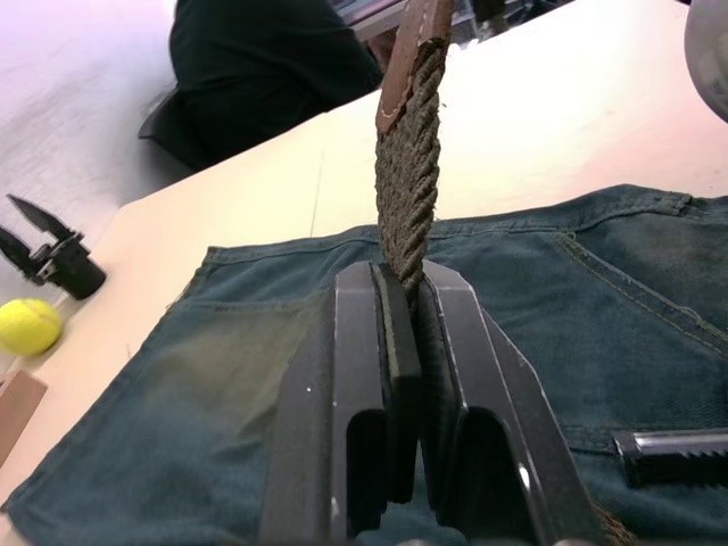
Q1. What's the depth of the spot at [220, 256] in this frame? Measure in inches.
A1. 19.2 in

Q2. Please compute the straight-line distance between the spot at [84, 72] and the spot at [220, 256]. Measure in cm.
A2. 56.3 cm

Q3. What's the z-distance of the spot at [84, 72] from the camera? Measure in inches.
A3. 31.0 in

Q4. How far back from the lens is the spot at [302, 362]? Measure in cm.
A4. 6.6 cm

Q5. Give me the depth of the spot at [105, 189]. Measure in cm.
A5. 76.4 cm

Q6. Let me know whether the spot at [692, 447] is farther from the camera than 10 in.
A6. No

